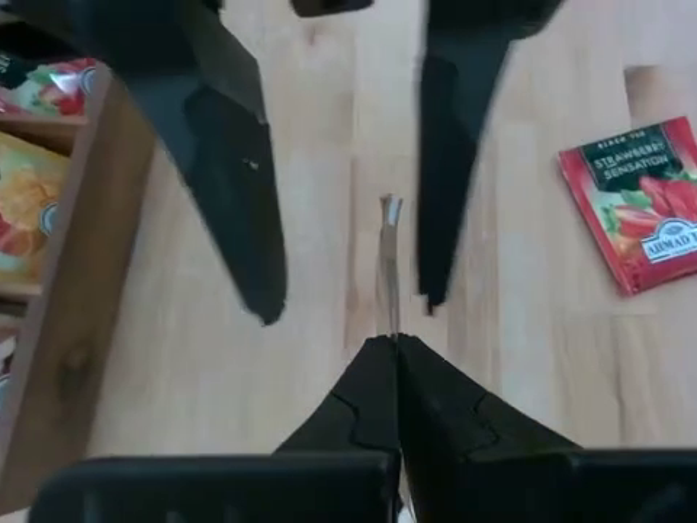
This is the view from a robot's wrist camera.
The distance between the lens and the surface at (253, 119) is 4.5 inches.
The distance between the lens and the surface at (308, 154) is 9.7 inches.
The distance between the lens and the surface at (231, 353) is 8.7 inches.
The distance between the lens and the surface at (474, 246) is 8.8 inches.
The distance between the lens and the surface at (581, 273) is 8.5 inches.
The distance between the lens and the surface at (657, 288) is 8.3 inches.
